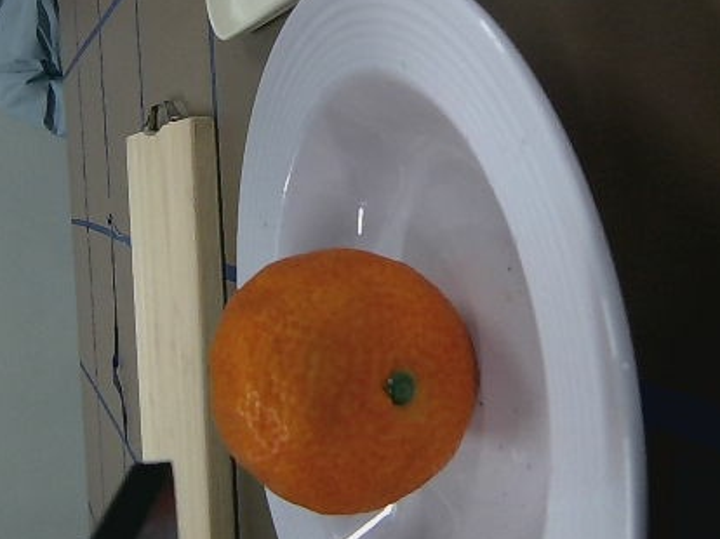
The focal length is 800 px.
Straight-line range from the fingertips to the orange: four centimetres.
Along where the gripper points, the separation between its tips and the white round plate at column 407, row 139 is eight centimetres.
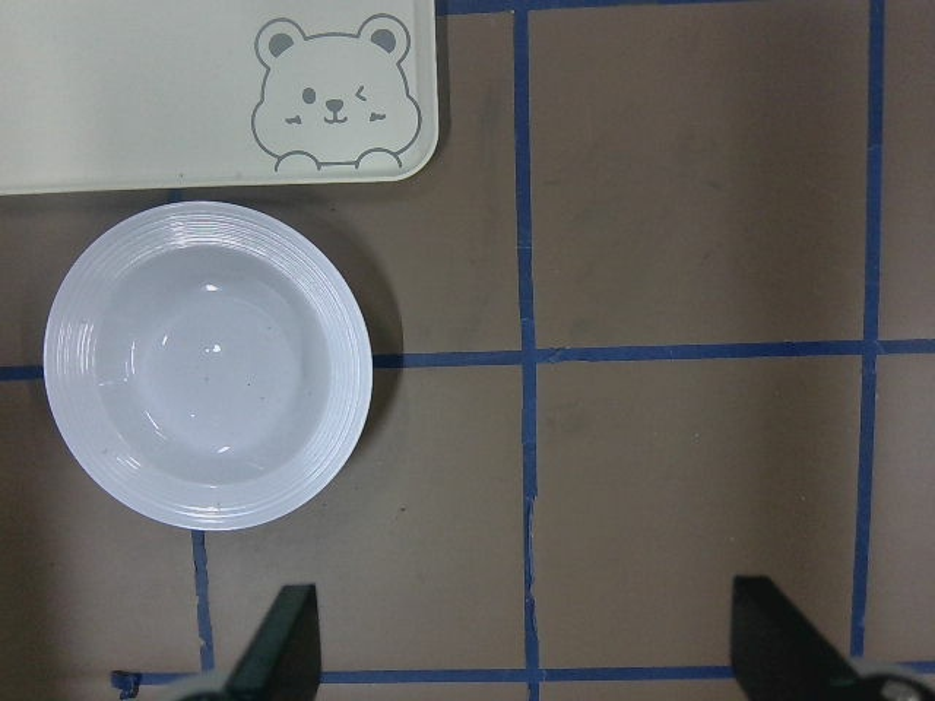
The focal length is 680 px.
Straight-line range from the fingertips to the white round plate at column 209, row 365: thirty-eight centimetres.
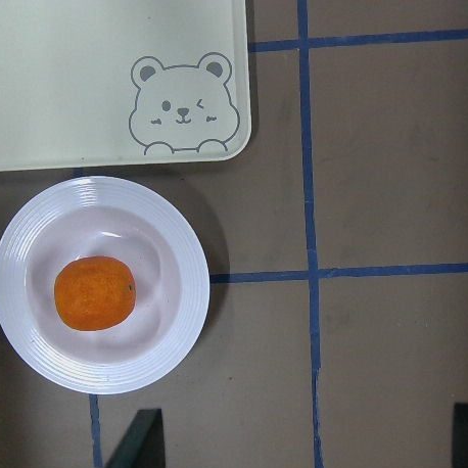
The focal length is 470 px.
Straight-line range from the fingertips to the orange: thirty-three centimetres.
